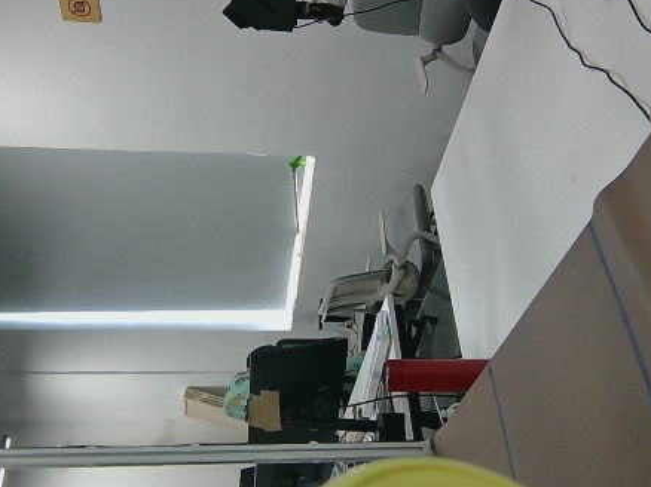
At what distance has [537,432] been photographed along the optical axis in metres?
0.97

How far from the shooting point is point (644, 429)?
72.1 centimetres

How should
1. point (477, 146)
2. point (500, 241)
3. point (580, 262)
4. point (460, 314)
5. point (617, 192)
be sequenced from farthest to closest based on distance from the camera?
point (460, 314) > point (477, 146) > point (500, 241) > point (580, 262) > point (617, 192)

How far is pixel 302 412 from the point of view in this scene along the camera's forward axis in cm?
233.5

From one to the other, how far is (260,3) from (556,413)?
855mm

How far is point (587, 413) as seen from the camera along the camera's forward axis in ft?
2.75

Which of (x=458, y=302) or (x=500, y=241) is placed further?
(x=458, y=302)

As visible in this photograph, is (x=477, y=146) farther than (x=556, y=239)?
Yes

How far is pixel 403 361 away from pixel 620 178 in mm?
718

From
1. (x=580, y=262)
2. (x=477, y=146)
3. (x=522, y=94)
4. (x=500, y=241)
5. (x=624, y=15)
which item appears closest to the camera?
(x=580, y=262)

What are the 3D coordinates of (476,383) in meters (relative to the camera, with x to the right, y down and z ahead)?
(0.265, 0.246, 1.216)

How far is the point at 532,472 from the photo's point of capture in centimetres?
98.8

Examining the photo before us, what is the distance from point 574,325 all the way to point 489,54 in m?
0.77

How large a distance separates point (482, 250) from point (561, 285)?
570 millimetres

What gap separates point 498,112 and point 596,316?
677mm

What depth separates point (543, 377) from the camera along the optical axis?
3.140 feet

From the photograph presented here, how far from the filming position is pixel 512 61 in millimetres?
1325

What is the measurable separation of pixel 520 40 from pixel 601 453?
2.598ft

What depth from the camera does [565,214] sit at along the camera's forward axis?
1110 millimetres

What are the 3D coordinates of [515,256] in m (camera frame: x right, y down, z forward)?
(0.359, 0.024, 1.303)

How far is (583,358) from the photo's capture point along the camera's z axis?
33.30 inches

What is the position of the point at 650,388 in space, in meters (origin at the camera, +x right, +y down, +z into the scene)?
(0.334, 0.149, 0.712)

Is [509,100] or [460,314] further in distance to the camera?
[460,314]
